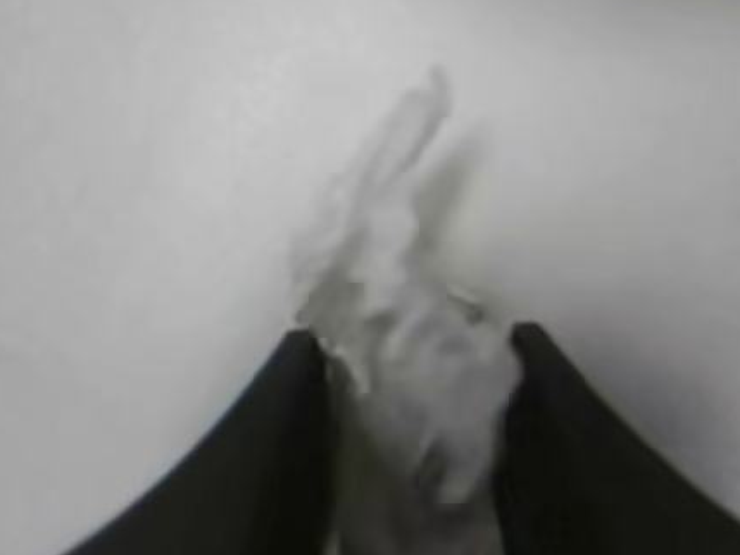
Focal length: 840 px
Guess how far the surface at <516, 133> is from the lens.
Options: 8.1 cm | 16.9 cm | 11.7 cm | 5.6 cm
11.7 cm
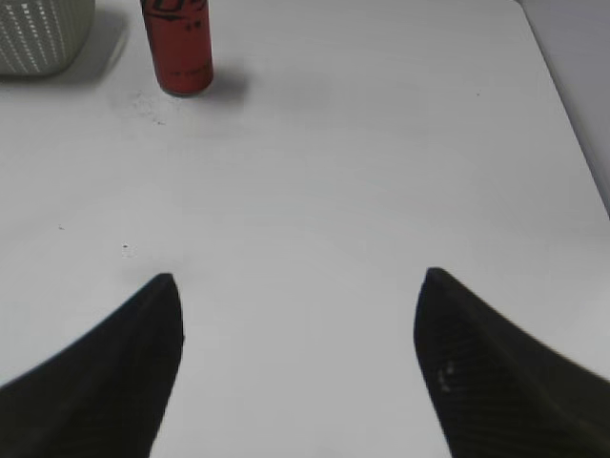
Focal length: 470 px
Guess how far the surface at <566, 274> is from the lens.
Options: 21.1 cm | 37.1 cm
37.1 cm
